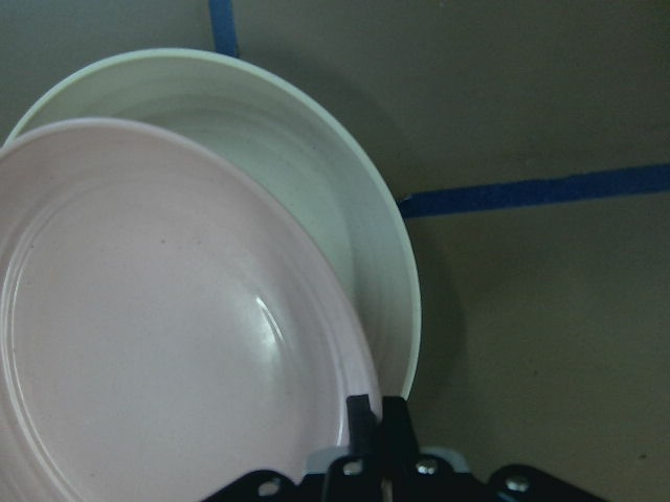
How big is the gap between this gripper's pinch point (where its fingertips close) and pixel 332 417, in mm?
17

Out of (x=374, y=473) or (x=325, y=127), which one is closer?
(x=374, y=473)

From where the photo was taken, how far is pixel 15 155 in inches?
6.69

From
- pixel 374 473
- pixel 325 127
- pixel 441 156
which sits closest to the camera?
pixel 374 473

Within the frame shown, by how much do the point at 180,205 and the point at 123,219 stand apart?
2.6 cm

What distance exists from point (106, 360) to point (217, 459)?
6.0cm

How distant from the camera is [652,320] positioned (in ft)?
0.603

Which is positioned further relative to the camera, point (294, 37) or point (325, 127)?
point (294, 37)

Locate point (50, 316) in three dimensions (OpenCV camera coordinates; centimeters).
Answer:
(-11.8, 2.6, 20.0)

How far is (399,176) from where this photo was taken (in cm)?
19.7

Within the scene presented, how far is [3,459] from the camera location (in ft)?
0.669

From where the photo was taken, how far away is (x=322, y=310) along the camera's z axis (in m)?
0.163

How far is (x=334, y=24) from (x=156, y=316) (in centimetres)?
13.5

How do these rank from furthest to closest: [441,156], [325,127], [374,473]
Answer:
[441,156], [325,127], [374,473]

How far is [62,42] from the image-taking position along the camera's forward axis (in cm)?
22.3

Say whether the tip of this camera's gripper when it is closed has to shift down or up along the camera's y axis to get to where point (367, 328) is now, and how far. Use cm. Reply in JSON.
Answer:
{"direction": "up", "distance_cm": 2.7}

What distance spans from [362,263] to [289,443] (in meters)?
0.073

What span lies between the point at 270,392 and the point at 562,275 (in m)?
0.121

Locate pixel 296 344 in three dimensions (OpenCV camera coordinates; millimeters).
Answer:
(-15, 33, 175)

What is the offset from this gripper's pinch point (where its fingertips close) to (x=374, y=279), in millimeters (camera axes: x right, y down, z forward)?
(2, -47, 30)

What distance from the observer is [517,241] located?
0.191 meters

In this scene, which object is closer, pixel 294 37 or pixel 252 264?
pixel 252 264

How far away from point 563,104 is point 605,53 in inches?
0.84

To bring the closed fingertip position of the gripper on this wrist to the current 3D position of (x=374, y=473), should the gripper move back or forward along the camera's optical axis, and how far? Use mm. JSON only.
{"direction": "back", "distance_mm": 48}

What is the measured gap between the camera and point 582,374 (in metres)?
0.193

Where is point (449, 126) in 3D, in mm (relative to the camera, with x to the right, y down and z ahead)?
(44, -50, 190)

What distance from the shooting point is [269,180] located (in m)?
0.195
